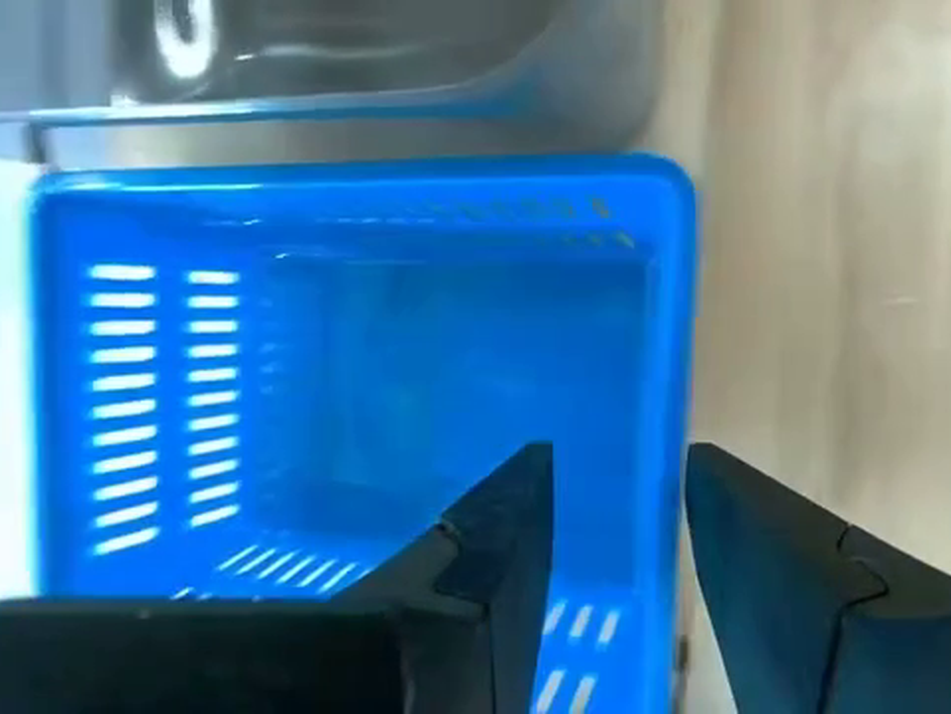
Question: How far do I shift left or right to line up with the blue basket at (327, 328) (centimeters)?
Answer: Left: 9.9 cm.

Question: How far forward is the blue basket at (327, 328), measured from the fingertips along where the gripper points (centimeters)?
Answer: 12.5 cm.

